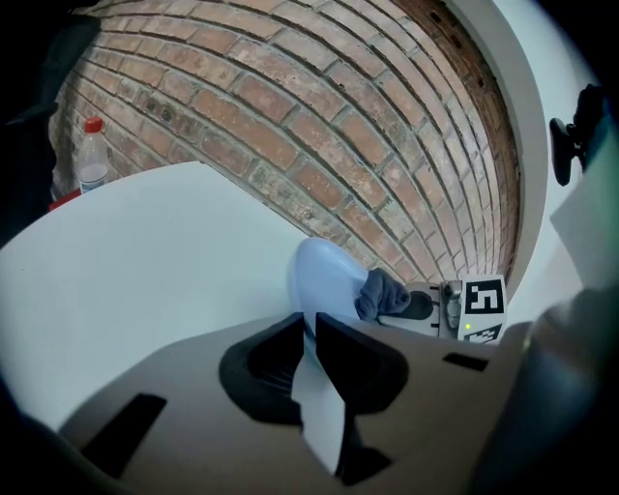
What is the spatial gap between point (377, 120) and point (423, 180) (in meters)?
0.16

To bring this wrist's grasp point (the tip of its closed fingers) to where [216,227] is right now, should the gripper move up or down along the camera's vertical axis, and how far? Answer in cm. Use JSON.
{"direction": "up", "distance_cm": 7.5}

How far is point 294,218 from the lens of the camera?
30.1 cm

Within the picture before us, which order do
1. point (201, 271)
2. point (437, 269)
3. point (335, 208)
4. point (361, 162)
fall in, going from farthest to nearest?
point (437, 269) → point (335, 208) → point (361, 162) → point (201, 271)

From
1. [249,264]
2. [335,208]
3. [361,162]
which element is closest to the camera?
[249,264]

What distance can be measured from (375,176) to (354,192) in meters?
0.05

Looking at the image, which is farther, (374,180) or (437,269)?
(437,269)

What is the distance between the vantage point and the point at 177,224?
4.69 inches

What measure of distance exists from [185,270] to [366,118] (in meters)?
0.34

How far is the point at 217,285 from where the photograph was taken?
11.6 centimetres

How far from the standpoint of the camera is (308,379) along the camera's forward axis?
0.368ft

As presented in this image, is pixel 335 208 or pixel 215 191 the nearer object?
pixel 215 191

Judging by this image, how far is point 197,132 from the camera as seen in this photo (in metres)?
0.20

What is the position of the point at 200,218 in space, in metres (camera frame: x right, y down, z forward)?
(-0.129, -0.033, 0.148)

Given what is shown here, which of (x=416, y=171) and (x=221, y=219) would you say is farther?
(x=416, y=171)

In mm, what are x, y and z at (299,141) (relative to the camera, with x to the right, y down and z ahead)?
(-18, -182, 223)

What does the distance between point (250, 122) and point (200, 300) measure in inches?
11.01

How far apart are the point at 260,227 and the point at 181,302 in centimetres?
15.7

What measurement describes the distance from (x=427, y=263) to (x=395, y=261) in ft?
0.45

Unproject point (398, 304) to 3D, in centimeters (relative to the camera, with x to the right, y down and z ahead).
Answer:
(13.2, 8.7, 18.7)

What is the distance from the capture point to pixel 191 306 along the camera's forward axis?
0.291 feet

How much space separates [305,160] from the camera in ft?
0.79

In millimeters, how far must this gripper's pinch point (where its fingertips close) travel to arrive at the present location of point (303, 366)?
72

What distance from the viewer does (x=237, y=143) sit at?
0.22 metres

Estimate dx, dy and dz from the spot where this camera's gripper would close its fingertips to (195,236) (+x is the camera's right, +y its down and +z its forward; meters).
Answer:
(-0.127, -0.063, 0.019)

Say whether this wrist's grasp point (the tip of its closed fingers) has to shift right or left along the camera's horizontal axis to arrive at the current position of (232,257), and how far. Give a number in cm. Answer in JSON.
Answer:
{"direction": "left", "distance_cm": 9.3}

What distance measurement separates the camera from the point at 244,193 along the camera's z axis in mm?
256
